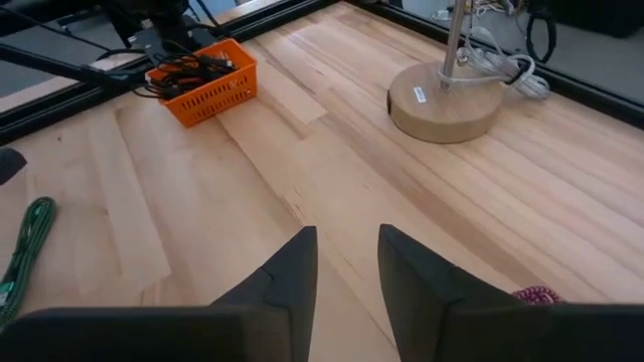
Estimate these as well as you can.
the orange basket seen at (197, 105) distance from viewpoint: 474 millimetres
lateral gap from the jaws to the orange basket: Left by 189 millimetres
